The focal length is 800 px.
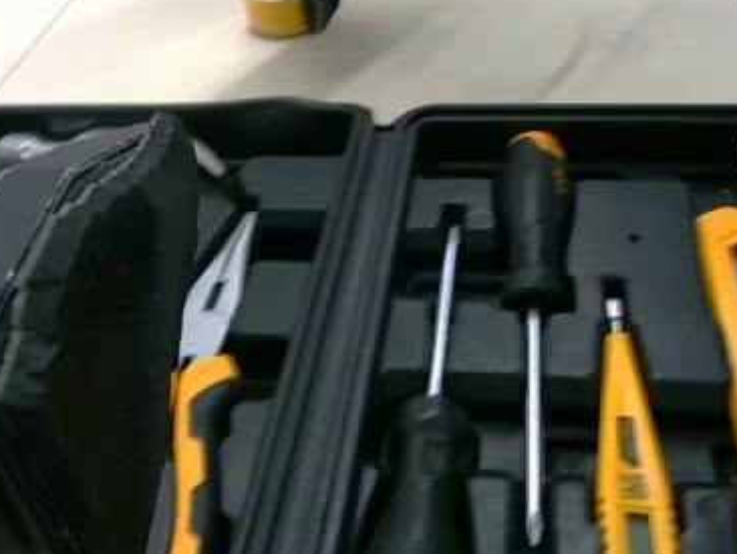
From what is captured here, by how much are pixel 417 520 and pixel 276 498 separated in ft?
0.111

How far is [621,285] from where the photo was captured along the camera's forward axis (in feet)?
0.781

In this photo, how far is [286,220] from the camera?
0.271 metres

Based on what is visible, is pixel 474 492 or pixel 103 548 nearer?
pixel 103 548

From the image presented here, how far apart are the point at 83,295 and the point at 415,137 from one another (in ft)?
0.770

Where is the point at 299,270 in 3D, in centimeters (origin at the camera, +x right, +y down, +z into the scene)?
(-2.2, -0.2, 25.2)

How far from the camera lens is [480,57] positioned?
378mm

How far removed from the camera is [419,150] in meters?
0.294

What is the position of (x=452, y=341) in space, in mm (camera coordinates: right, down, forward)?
(24, 18, 229)

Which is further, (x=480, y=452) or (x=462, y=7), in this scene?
(x=462, y=7)

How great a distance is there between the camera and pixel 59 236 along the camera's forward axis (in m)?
0.064

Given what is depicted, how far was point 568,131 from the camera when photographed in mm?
286

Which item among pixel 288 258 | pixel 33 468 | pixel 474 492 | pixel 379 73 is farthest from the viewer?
pixel 379 73

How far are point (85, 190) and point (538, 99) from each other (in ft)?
1.014

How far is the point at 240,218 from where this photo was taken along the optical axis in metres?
0.281

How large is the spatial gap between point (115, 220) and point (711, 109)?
0.845 feet

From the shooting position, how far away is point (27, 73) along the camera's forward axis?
0.428 meters

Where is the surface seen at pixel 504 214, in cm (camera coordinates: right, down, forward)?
(4.5, -2.1, 26.1)

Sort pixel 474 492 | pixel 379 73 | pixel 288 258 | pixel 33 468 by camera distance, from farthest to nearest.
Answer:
pixel 379 73 → pixel 288 258 → pixel 474 492 → pixel 33 468

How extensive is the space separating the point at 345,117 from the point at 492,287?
0.094 m

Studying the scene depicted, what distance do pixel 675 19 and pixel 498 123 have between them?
169 millimetres

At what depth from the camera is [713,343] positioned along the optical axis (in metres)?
0.215

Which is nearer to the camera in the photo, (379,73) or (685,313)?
(685,313)
